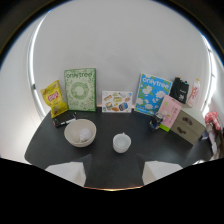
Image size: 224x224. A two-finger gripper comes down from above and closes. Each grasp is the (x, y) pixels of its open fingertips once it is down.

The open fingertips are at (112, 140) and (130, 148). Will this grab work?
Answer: Yes

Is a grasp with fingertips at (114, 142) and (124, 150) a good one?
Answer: No

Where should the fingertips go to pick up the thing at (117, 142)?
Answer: [[111, 142], [131, 146]]

